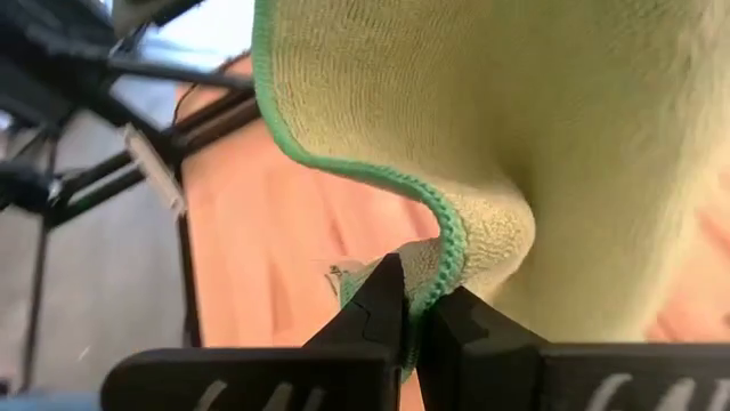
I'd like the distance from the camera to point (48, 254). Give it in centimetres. around 189 centimetres
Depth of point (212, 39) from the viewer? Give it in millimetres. around 759 millimetres
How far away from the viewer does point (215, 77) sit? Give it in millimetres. around 539 millimetres
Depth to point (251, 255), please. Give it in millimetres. around 516 millimetres
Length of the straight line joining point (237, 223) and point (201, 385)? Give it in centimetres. around 54 centimetres
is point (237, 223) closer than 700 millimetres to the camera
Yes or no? yes
